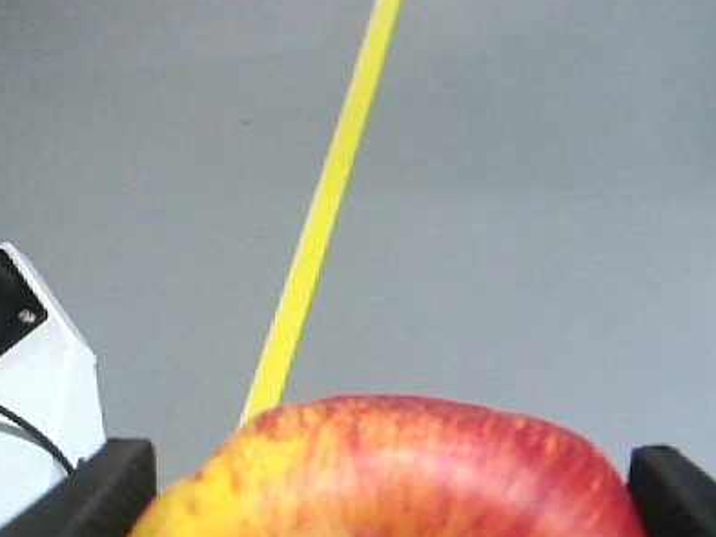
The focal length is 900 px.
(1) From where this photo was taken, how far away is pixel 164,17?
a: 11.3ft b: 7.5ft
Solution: b
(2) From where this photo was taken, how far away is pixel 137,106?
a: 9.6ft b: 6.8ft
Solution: b
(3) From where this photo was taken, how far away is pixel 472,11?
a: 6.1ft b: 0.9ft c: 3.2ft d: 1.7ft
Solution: a
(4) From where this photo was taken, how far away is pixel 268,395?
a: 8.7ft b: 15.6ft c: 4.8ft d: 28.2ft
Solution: c
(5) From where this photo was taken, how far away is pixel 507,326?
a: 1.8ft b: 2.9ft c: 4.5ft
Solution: c
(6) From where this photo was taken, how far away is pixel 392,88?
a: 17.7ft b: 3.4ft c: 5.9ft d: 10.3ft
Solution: c
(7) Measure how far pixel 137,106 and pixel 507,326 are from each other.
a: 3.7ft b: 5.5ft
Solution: a
